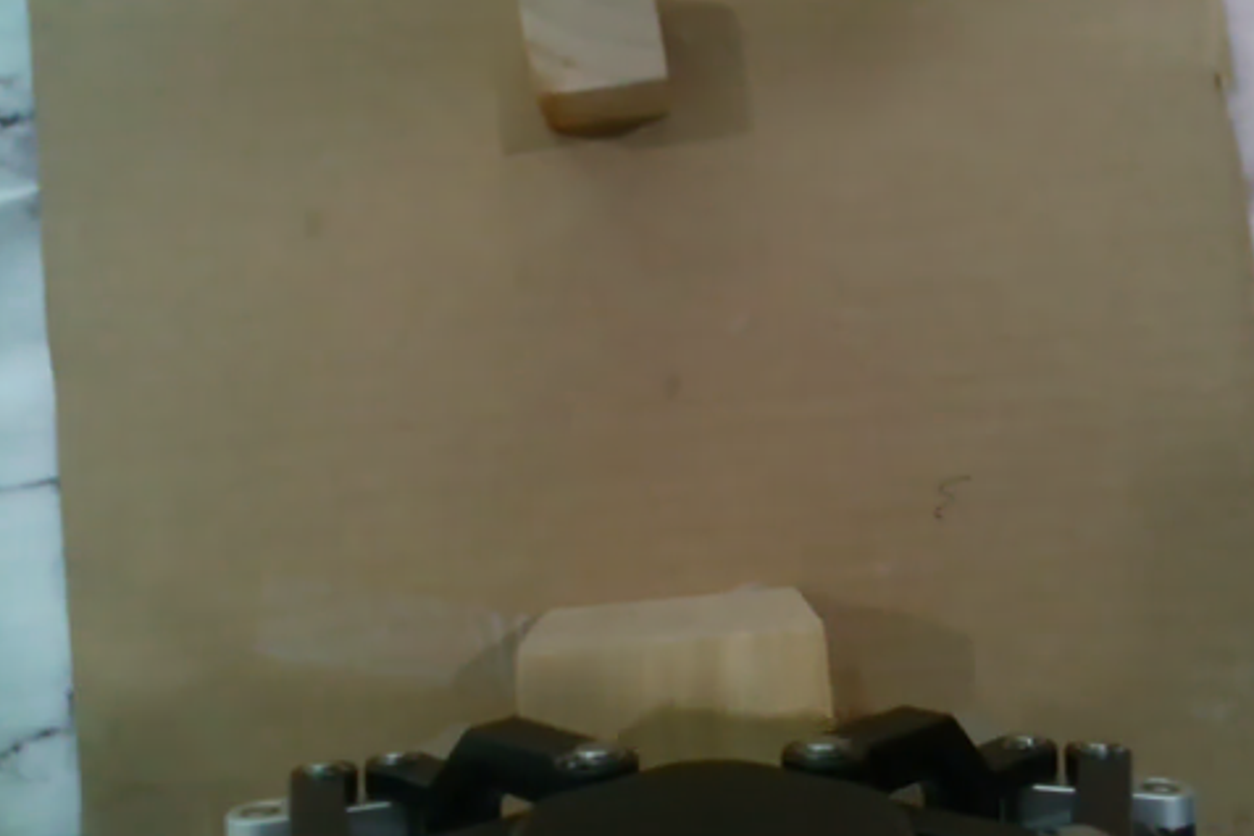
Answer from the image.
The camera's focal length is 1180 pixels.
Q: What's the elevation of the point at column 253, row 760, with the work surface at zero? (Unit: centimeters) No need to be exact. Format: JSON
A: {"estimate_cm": 0}
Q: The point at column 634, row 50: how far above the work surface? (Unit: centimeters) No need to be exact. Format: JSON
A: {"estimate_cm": 4}
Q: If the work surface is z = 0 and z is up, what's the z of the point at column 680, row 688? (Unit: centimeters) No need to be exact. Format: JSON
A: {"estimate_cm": 6}
